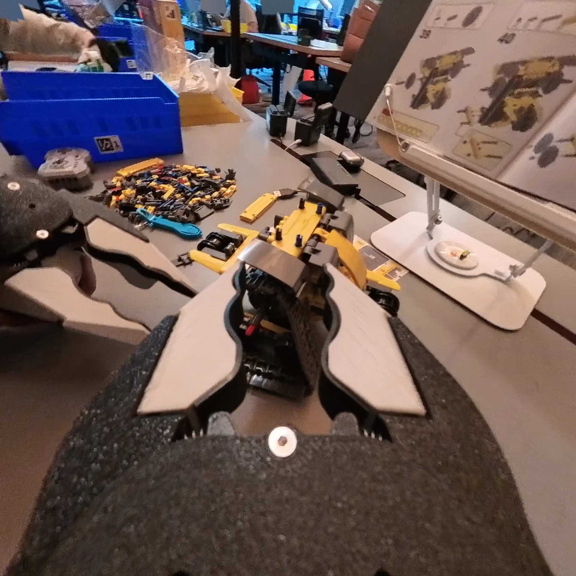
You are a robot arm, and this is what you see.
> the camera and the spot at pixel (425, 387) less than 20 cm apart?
Yes
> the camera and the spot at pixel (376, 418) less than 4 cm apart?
No
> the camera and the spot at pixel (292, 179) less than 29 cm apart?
No
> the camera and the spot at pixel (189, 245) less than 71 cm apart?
Yes
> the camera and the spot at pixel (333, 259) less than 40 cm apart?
Yes
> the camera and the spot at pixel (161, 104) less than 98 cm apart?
Yes
